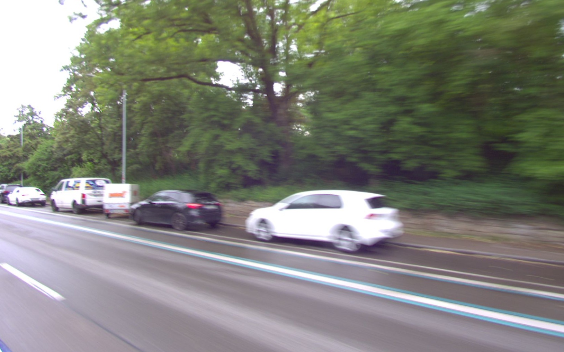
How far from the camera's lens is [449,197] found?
10.5m

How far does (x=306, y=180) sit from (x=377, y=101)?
20.5 ft

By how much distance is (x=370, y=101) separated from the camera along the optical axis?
37.7ft

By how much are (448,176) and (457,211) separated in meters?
2.77

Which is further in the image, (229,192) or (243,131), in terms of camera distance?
(243,131)

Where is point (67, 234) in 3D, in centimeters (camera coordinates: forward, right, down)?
(1089, -691, 184)

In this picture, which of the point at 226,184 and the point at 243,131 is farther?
the point at 243,131

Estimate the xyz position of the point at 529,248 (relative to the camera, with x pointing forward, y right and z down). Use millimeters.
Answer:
(9179, 6415, 1822)

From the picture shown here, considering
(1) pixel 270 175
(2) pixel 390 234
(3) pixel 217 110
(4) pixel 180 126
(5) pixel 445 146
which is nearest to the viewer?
(2) pixel 390 234

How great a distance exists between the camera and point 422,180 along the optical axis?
13908mm

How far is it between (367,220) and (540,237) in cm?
481

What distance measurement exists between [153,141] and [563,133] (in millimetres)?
21090

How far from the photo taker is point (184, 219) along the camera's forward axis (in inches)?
467

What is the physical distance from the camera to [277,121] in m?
18.6

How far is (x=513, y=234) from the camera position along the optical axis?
947cm

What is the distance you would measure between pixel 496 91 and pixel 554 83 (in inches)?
75.5

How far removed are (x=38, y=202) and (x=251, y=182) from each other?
1787 cm

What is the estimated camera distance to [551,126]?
8.73 metres

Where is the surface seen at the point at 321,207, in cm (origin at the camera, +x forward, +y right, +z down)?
(903, 101, 79)

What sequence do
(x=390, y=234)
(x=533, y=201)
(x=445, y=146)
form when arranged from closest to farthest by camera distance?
(x=390, y=234), (x=533, y=201), (x=445, y=146)

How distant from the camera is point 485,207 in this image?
9932 millimetres

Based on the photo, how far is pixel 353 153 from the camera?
12.4m
